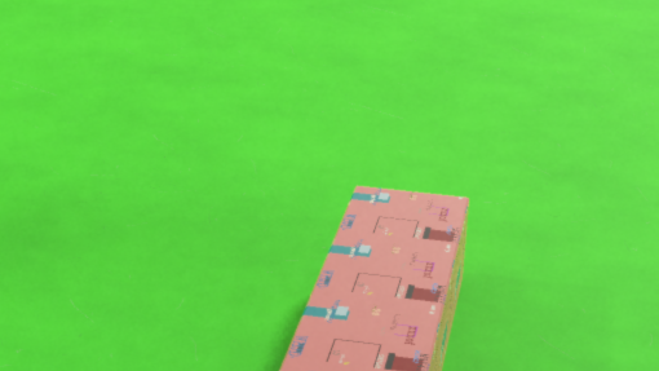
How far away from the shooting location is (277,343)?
0.61m

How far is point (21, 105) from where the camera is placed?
84.4 cm

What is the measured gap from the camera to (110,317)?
626 millimetres

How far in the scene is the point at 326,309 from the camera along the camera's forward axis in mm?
557

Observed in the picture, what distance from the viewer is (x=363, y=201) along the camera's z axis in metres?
0.65

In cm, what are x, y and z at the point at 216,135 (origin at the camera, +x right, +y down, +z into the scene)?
(-5.8, -2.6, 81.6)

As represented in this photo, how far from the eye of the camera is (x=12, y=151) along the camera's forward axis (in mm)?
783

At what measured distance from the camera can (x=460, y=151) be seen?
80.9cm

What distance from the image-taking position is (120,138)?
805 mm

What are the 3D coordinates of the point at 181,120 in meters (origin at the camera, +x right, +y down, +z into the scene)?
(-0.078, -0.034, 0.833)

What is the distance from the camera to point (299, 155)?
79.5 centimetres
